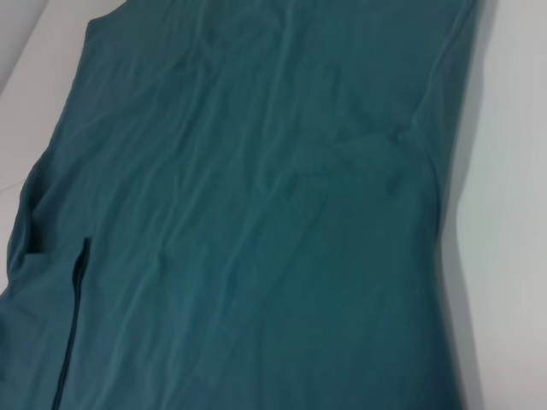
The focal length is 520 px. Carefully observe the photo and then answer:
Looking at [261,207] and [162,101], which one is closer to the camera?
[261,207]

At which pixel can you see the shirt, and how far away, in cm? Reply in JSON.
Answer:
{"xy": [257, 214], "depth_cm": 33.6}

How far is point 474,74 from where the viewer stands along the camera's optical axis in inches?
11.06

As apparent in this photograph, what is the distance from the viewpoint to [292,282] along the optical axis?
28.7 cm

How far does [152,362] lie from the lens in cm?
32.6

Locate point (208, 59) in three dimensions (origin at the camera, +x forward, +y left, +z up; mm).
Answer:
(487, 66, 139)

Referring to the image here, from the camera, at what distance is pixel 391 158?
0.938 ft

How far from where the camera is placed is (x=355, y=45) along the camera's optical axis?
356mm

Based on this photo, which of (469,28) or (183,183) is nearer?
(469,28)

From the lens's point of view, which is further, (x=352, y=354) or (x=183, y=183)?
(x=183, y=183)

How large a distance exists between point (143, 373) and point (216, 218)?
4.36 inches

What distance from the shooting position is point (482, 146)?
257 mm

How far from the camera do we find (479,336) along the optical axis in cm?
21.4

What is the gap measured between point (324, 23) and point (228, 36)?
12.3cm

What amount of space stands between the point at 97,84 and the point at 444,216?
0.52m

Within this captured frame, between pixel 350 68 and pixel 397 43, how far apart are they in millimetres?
34

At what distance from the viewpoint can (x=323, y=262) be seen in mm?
281

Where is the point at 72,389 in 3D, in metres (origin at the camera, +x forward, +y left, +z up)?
(0.362, 0.143, -0.127)
